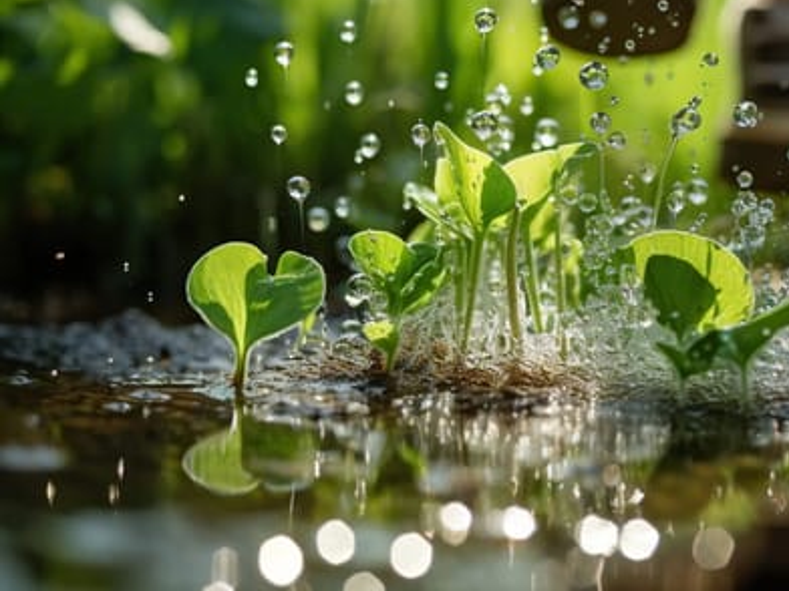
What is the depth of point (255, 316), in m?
1.75
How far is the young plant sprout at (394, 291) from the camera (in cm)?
176.6
